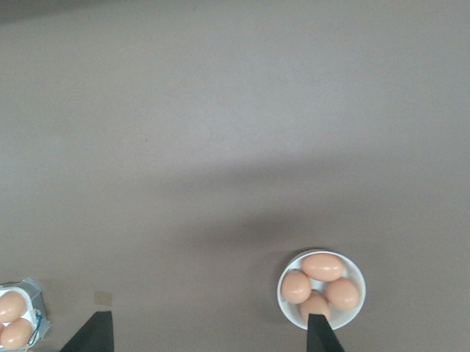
(1) Please report the left/right offset of the smooth tan-brown egg at (323, 267) from the gripper. (in cm)
Solution: 13.4 cm to the right
(2) What's the depth of the smooth tan-brown egg at (323, 267) in this frame (cm)?
Solution: ~45.3 cm
